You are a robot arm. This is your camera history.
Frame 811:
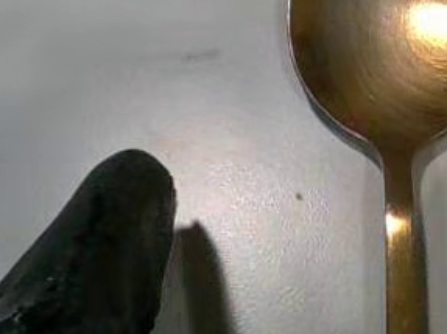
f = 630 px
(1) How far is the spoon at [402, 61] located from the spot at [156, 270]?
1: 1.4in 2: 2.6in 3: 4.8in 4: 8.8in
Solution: 2
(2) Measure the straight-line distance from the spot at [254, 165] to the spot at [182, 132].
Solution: 0.6in
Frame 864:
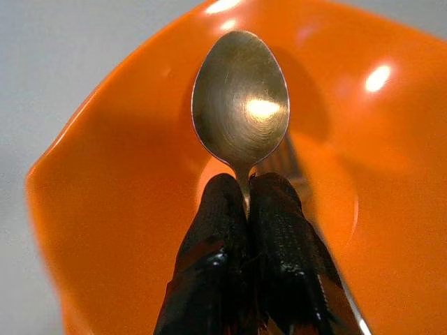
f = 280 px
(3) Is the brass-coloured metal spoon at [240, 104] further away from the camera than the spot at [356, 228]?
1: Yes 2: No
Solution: 2
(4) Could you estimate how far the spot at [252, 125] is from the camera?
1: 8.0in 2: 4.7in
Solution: 2
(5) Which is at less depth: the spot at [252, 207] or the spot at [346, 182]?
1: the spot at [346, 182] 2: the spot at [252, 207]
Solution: 2
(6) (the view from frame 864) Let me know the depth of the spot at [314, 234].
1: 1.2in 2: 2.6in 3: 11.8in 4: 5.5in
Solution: 2
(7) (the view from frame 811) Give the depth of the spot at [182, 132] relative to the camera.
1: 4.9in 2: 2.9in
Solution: 1
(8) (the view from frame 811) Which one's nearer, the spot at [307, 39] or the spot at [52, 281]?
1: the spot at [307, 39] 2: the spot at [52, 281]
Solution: 2
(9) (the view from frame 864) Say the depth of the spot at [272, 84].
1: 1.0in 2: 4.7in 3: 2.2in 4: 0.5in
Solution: 2
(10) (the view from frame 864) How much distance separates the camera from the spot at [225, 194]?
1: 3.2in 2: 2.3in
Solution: 1
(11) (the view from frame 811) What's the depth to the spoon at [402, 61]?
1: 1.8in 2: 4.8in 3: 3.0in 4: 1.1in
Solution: 2
